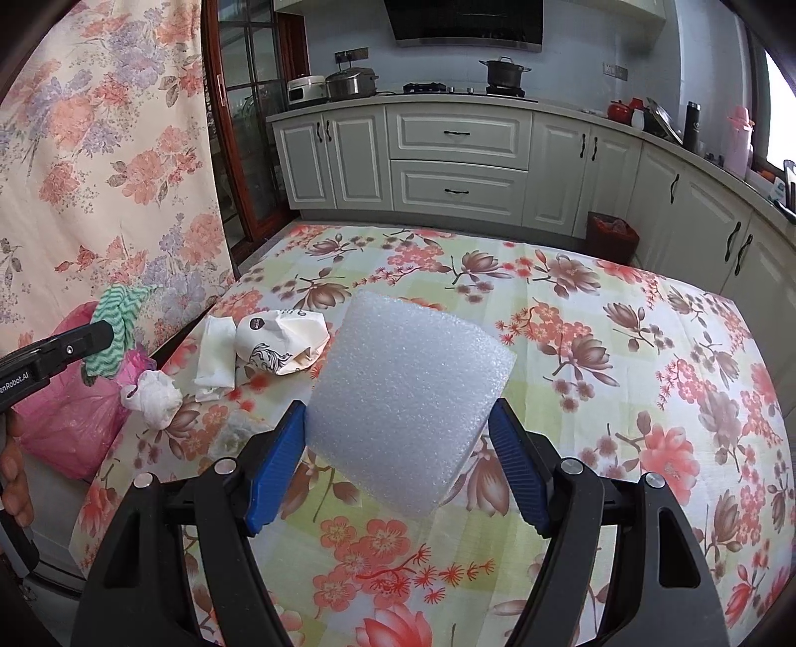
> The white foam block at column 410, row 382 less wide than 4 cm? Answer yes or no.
No
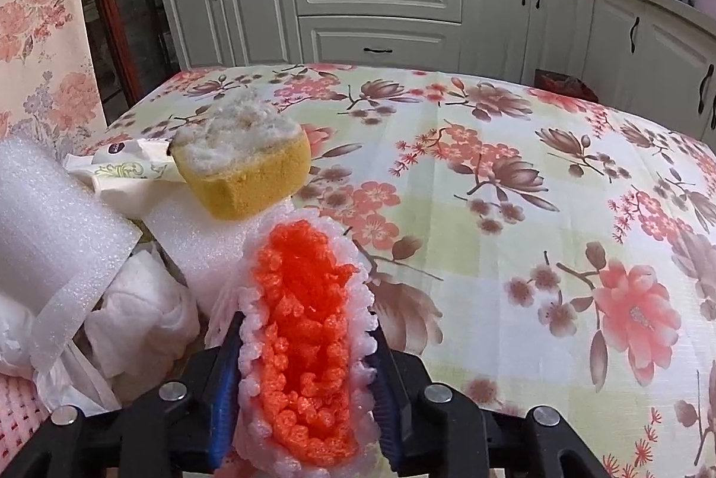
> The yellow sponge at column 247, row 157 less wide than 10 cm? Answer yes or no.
Yes
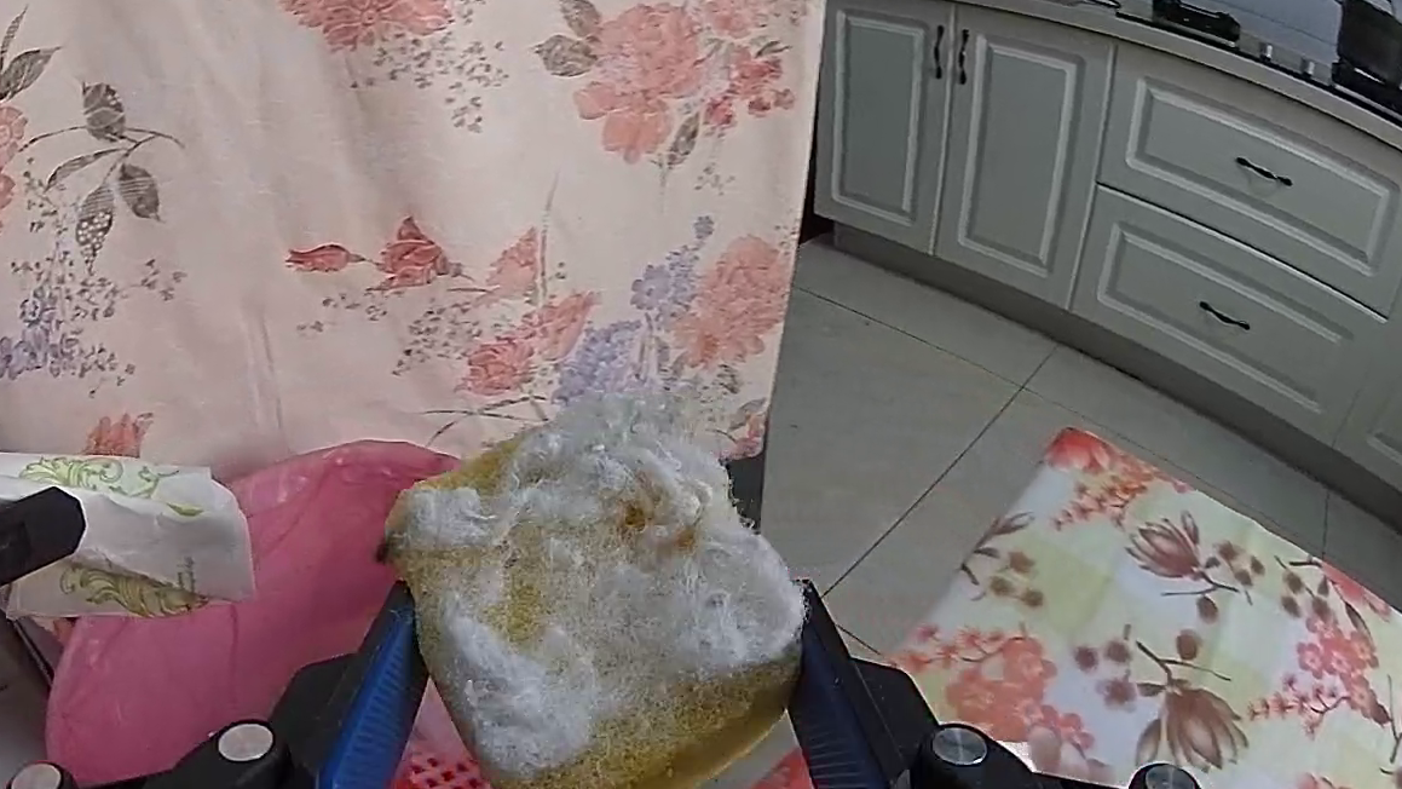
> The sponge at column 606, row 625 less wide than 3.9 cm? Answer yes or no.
No
